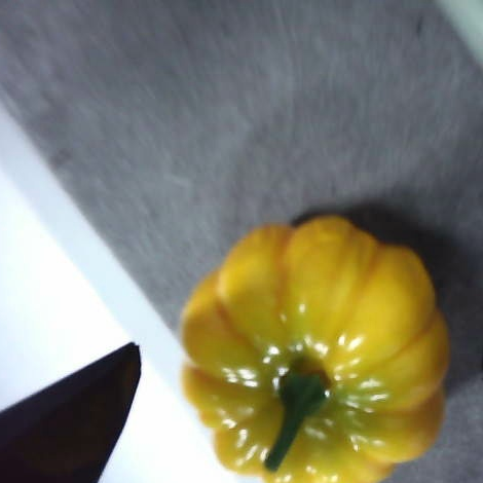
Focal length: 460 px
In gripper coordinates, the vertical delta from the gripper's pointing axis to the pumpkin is 4 mm up.
